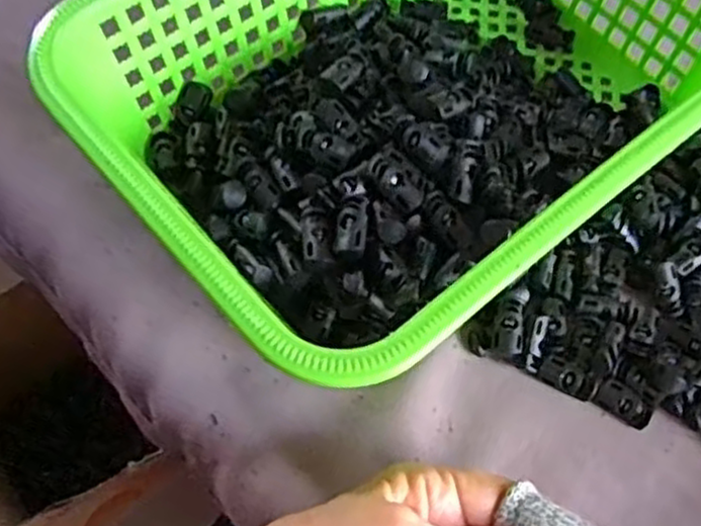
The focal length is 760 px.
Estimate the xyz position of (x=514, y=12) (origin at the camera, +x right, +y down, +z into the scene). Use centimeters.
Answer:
(9.8, -14.2, 45.6)

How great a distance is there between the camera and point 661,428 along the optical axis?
0.338 meters

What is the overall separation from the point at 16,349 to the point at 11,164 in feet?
1.103

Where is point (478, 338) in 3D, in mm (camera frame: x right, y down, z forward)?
(61, 37, 349)

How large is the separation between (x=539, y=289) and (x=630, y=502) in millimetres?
107

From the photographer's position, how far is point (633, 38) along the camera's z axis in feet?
1.386

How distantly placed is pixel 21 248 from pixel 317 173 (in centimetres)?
16.3

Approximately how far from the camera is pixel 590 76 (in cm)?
43.6

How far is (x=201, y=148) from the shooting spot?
1.278 ft

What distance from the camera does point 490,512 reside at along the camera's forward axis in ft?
0.937

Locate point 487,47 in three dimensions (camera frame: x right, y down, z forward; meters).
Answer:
(0.078, -0.116, 0.434)

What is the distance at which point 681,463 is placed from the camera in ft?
1.079

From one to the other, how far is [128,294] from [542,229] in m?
0.198

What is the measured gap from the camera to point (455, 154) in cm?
33.4

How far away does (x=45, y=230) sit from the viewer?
0.395m

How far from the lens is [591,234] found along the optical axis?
37.6cm
